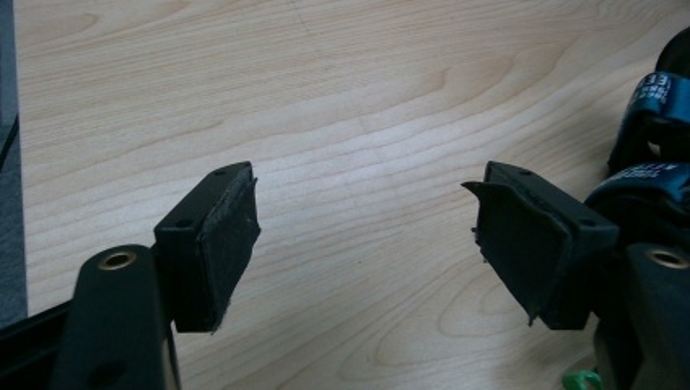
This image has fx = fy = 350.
Find the distance between the surface at (593, 236) and the camera. I need it in centimetres. Roughly is fine. Use a full sentence.

The camera's distance to the surface at (593, 236) comes out to 7 cm.

How far into the scene is the surface at (337, 65), counting from the camera in centimetres? Roughly is fine. Use a full sentence.

The surface at (337, 65) lies at roughly 21 cm from the camera.

please estimate depth for the surface at (396, 34)
I need it in centimetres. Roughly is fine. Use a full sentence.

The distance between the lens and the surface at (396, 34) is 22 cm.

